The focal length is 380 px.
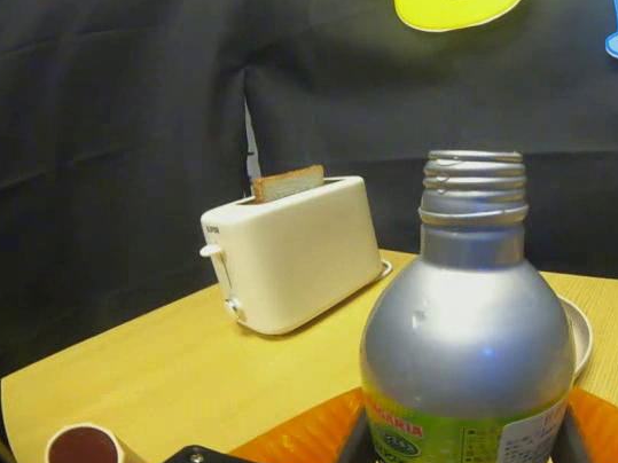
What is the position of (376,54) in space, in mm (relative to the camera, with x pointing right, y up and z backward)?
(92, 368, -612)

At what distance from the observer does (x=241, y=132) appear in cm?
92.9

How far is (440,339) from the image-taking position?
0.08m

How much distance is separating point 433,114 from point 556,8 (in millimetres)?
279

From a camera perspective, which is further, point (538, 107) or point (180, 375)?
point (538, 107)

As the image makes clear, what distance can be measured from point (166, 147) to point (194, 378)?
2.101 ft

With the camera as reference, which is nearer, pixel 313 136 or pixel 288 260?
pixel 288 260

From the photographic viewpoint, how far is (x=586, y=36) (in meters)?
0.34

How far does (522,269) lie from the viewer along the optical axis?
0.271 feet

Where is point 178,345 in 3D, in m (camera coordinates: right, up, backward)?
(-0.175, -0.150, -0.428)

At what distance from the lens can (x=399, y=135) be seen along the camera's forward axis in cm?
61.6

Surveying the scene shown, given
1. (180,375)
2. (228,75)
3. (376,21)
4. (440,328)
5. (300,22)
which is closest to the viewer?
(440,328)

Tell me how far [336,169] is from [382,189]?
0.12m

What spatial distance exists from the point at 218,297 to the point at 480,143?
482 mm

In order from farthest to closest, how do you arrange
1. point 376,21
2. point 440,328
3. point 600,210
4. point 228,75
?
point 228,75 > point 376,21 > point 600,210 > point 440,328

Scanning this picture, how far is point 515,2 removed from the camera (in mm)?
403

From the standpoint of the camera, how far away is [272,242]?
1.246 feet

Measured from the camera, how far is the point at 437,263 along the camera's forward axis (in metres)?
0.09

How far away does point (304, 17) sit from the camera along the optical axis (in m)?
0.73

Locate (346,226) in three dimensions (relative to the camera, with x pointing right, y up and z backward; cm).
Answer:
(4.4, 0.7, -43.7)

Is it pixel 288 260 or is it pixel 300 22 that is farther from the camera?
pixel 300 22

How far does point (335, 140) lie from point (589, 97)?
18.84 inches

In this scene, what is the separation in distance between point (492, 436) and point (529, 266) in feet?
0.17
